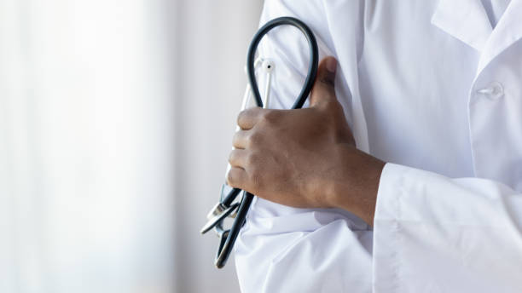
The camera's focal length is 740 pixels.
**What's the distance to the stethoscope from the camera position, in inches?**
29.1 inches

